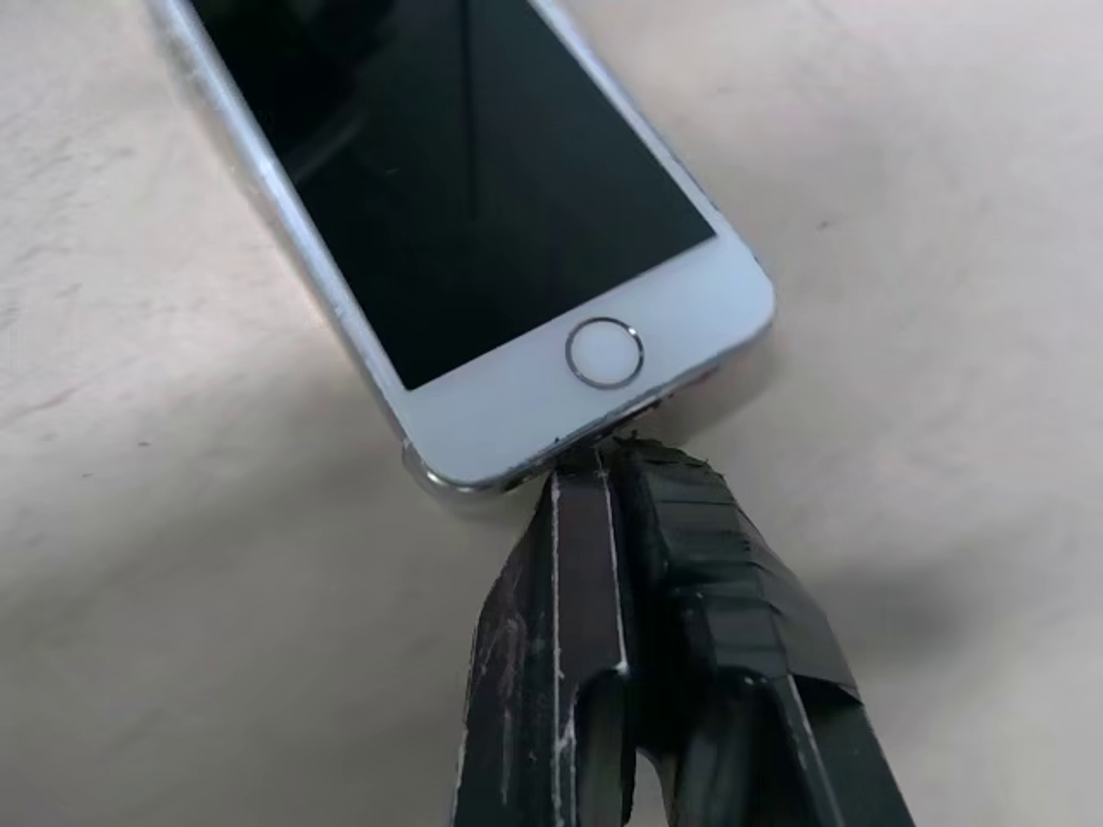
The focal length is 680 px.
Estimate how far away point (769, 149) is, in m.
0.120
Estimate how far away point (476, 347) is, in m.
0.091
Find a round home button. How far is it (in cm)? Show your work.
Location: (607, 352)
Edge pixels: (566, 353), (643, 353)
Span in the image = 643 - 566 = 77 px
Real span ≈ 1.1 cm
Distance from the camera = focal length * real span / span in the image = 680 * 1.1 / 77 = 9.7 cm
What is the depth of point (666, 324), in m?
0.096
